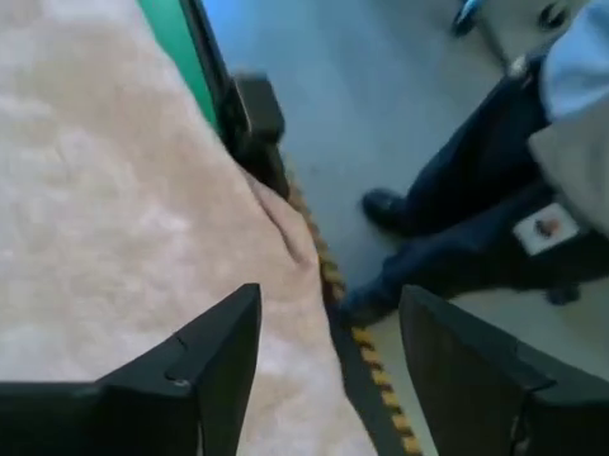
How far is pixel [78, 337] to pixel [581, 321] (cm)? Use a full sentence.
Taking depth into account, pixel [78, 337] and pixel [581, 321] are 159.5 cm apart.
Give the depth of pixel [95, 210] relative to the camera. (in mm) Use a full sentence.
Relative to the camera, pixel [95, 210] sits at a depth of 243 mm.
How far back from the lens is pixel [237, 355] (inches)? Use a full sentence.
Seen from the camera, pixel [237, 355] lies at a depth of 3.1 in.
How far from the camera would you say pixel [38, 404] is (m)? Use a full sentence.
Looking through the camera, pixel [38, 404] is about 0.034 m away.
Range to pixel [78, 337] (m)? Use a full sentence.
From the viewpoint of this photo, pixel [78, 337] is 0.219 m away.
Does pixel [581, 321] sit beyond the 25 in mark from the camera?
Yes.
